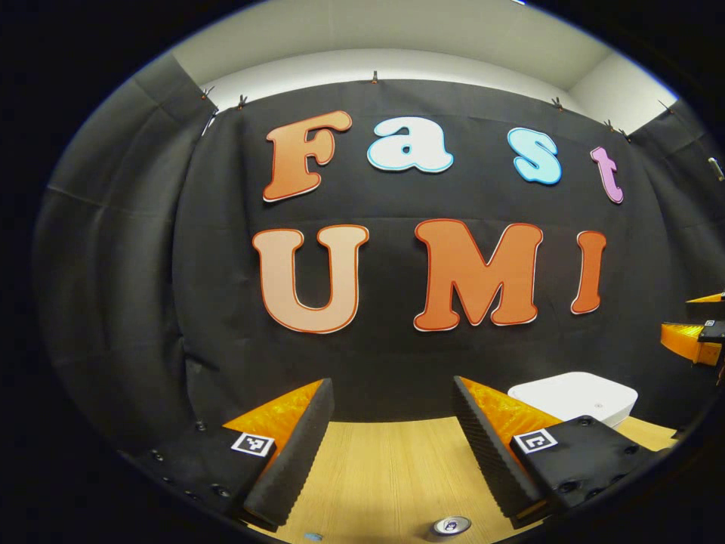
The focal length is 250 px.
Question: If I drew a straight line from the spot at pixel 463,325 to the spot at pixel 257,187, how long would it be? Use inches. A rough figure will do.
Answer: approx 29 inches

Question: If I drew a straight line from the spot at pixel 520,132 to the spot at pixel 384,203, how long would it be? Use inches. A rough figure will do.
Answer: approx 23 inches

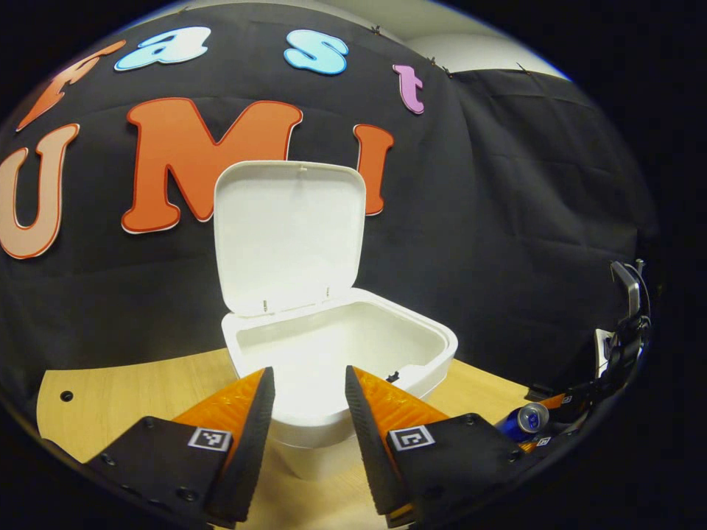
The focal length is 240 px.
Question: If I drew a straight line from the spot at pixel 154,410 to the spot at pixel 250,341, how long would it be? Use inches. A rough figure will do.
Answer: approx 14 inches

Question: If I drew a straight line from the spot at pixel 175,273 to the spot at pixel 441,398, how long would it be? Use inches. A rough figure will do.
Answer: approx 28 inches

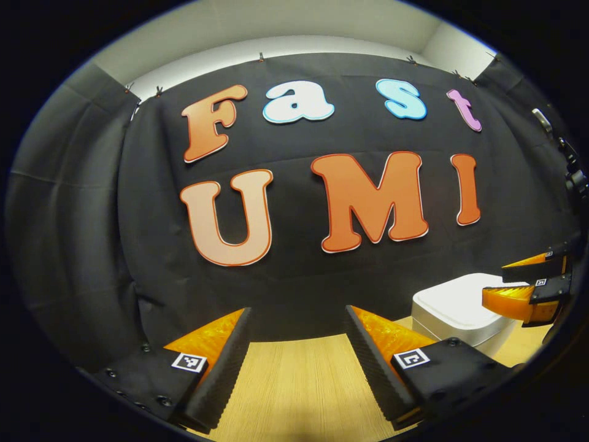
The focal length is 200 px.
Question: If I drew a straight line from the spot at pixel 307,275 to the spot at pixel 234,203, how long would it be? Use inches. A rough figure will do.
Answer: approx 13 inches

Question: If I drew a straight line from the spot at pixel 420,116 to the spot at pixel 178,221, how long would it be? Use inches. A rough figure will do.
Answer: approx 39 inches

